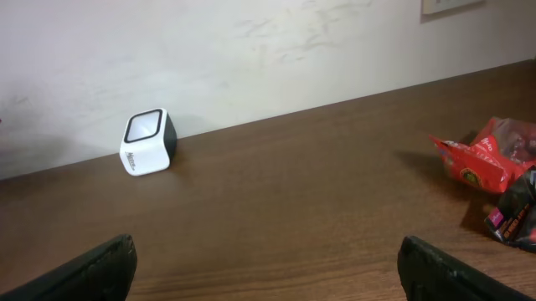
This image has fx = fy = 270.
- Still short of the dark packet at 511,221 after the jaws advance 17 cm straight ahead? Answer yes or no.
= no
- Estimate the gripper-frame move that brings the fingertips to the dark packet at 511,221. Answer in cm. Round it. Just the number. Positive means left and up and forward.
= -23, -9, 13
